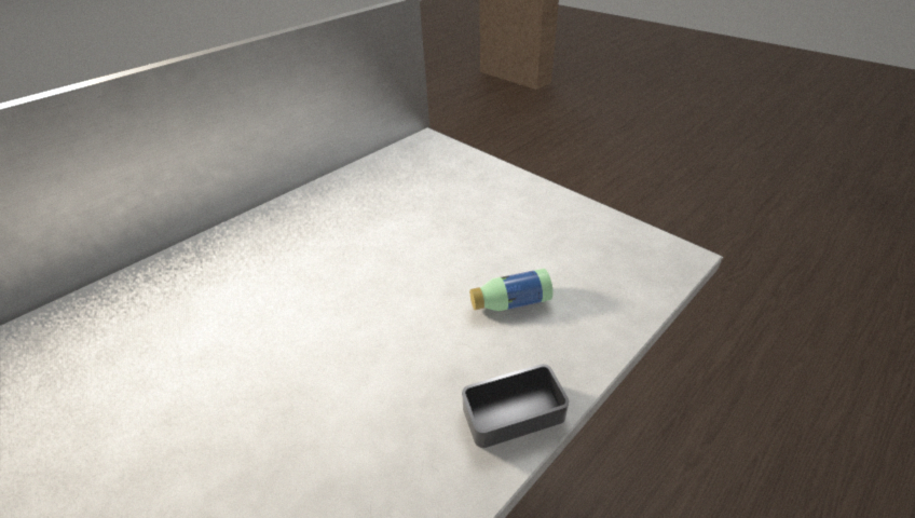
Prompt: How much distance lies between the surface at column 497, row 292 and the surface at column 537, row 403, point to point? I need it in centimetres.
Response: 15 centimetres.

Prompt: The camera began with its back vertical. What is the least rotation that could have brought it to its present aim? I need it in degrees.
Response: 41°.

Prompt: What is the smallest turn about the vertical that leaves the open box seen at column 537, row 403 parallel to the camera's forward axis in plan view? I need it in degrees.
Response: 75°.

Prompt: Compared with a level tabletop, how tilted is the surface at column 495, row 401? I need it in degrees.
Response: 0°.

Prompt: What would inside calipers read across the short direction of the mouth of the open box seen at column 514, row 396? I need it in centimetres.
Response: 5 centimetres.

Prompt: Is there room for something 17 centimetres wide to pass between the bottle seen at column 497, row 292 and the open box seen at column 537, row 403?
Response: No.

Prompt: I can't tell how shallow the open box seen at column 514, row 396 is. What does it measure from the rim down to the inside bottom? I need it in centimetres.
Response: 3 centimetres.

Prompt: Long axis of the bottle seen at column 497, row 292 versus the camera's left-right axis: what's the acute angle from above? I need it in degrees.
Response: 14°.

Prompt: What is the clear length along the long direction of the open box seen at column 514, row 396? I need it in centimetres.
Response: 10 centimetres.

